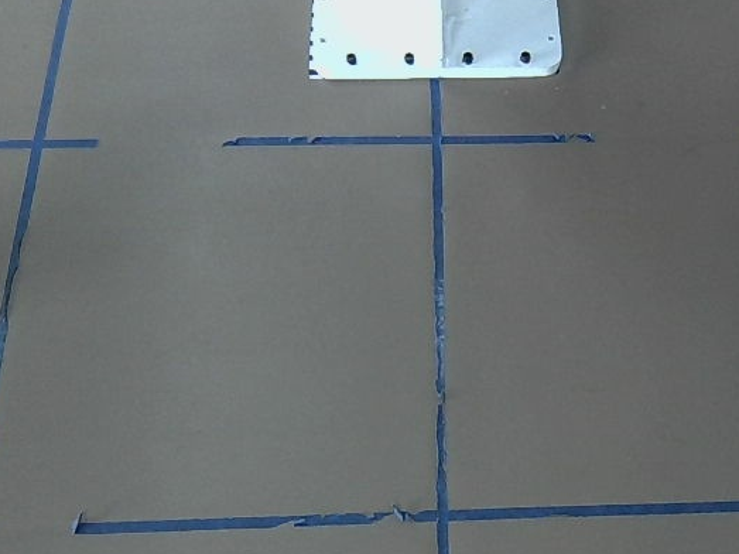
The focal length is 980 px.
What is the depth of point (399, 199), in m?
0.96
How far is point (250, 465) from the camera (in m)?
0.84
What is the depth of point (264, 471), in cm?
84.5
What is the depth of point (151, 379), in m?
0.87
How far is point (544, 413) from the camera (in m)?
0.88
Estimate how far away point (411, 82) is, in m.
1.02
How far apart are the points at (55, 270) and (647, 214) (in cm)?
56.8
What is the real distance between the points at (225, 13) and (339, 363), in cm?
44.4
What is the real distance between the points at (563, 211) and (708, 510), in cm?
33.0
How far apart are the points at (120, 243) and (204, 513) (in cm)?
28.6
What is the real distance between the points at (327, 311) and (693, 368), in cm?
34.3
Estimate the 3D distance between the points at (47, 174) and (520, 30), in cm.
50.2
